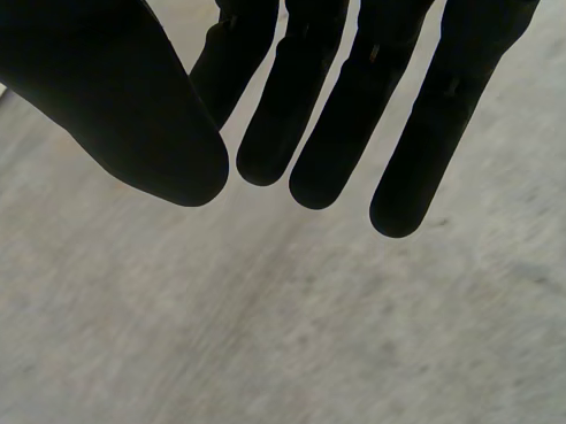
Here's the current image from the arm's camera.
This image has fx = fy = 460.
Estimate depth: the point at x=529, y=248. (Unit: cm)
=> 51.7 centimeters
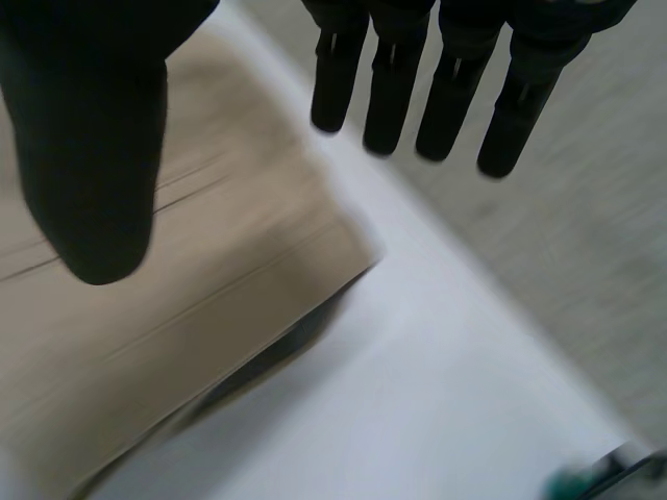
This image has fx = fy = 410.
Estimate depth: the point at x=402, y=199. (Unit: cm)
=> 67.0 centimeters
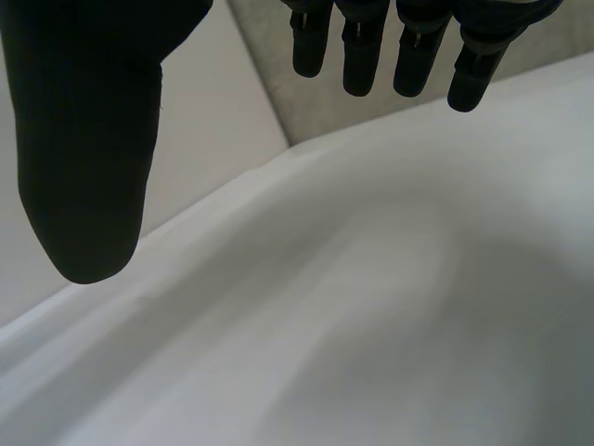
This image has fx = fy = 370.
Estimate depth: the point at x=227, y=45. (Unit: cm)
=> 70.5 centimeters
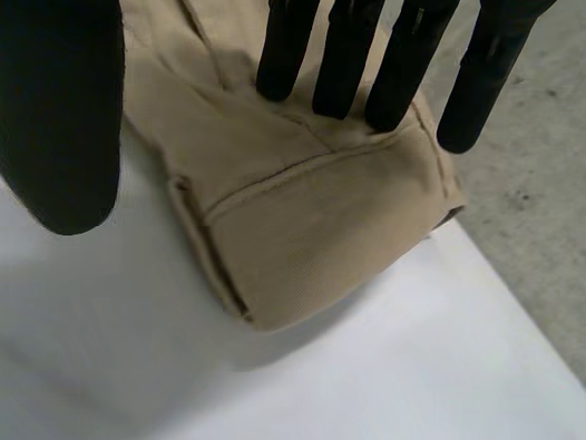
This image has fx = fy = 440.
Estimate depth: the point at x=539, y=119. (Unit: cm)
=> 48.8 centimeters
